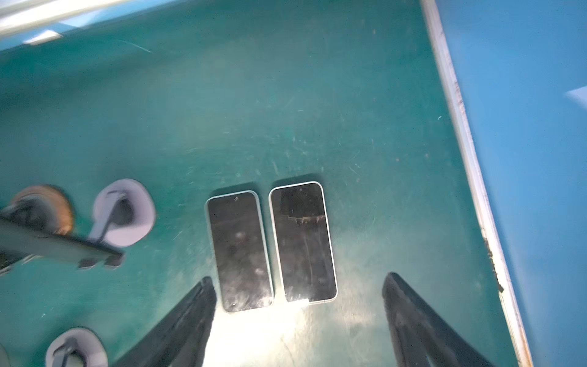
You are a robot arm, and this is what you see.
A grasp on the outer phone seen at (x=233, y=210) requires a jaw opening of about 7.1cm.
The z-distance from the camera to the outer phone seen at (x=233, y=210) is 28.0cm.
